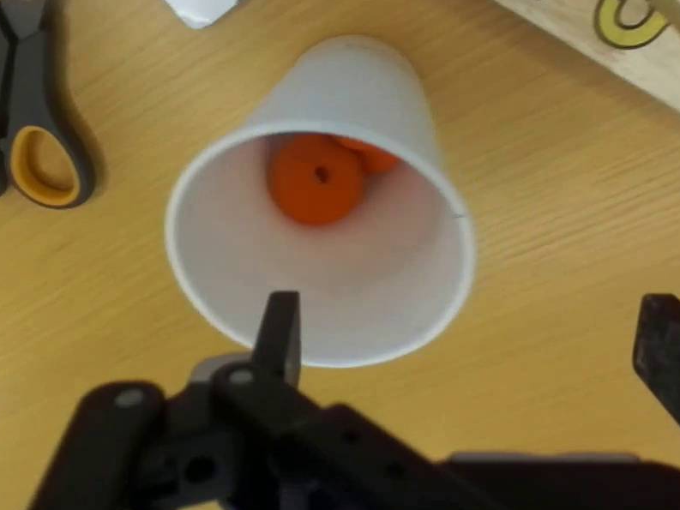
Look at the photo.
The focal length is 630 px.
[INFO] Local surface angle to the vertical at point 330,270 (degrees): 1°
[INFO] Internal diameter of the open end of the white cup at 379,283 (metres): 0.08 m
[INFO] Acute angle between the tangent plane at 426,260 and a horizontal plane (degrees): 84°
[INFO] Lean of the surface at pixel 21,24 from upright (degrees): 87°
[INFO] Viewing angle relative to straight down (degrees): 39°
